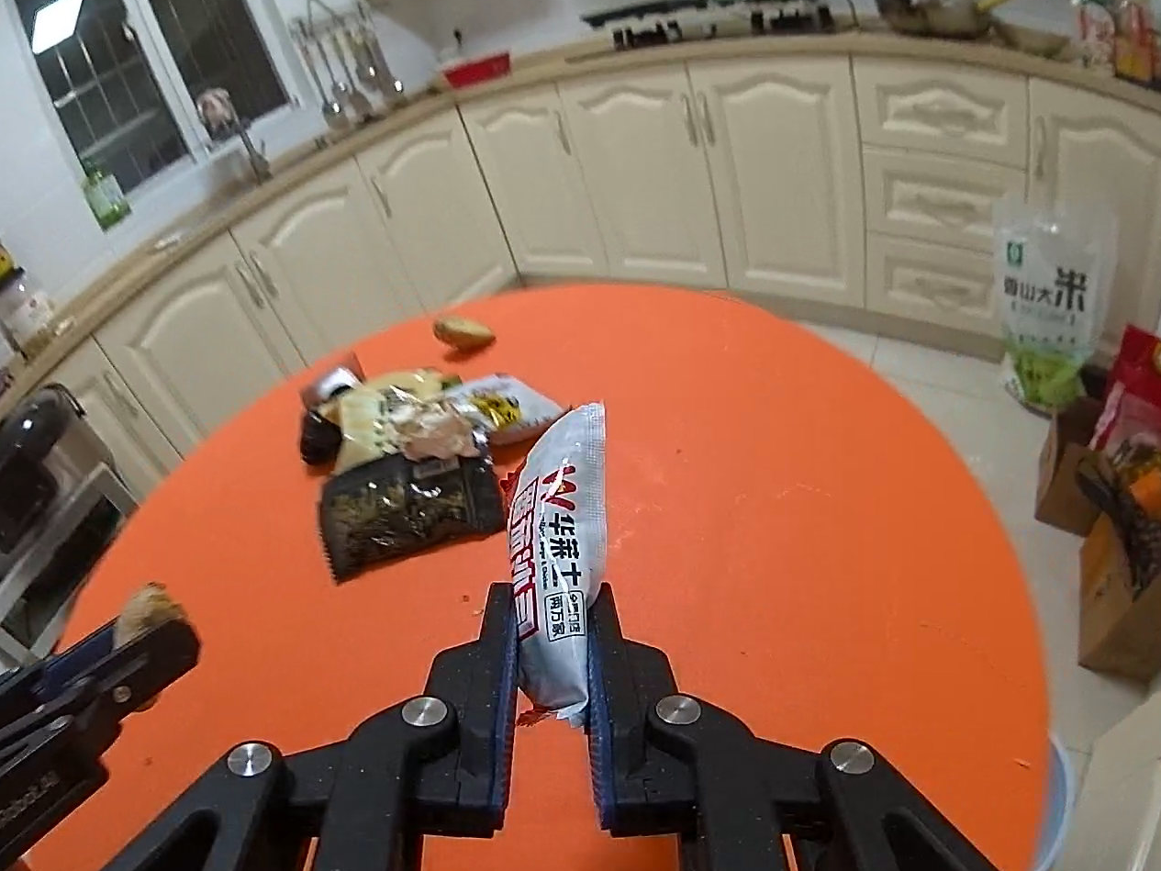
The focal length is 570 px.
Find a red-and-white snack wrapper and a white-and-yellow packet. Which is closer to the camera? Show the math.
Red-and-white snack wrapper: pixel (562, 566), depth ≈ 11.6 cm
White-and-yellow packet: pixel (503, 409), depth ≈ 29.5 cm
Compare the depths: 11.6 < 29.5
Closer: red-and-white snack wrapper
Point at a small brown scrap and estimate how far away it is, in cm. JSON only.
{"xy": [464, 329], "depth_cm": 38.3}
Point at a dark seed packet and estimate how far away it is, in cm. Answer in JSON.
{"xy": [407, 520], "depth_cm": 26.0}
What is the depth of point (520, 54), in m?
1.749
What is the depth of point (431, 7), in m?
1.808
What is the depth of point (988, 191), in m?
0.847
